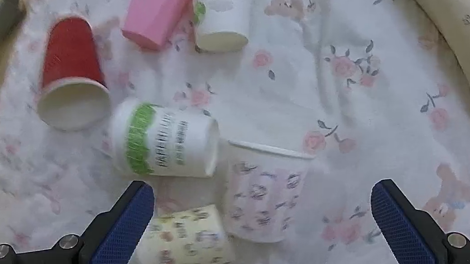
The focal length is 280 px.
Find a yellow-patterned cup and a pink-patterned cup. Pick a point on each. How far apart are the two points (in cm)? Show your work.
Yellow-patterned cup: at (187, 246), depth ≈ 18.5 cm
Pink-patterned cup: at (264, 193), depth ≈ 19.1 cm
Offset in the image plane ≈ 7.2 cm
Depth offset = 19.1 - 18.5 = 0.6 cm
Distance = √(offset in the image plane² + depth offset²) = √(7.2² + 0.6²) = 7.2 cm
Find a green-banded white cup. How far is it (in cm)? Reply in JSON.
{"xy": [165, 139], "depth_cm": 21.1}
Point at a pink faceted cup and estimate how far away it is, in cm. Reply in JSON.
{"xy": [158, 1], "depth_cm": 26.5}
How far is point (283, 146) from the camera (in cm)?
25.6
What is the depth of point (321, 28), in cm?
27.7
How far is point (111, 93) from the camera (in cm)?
29.2
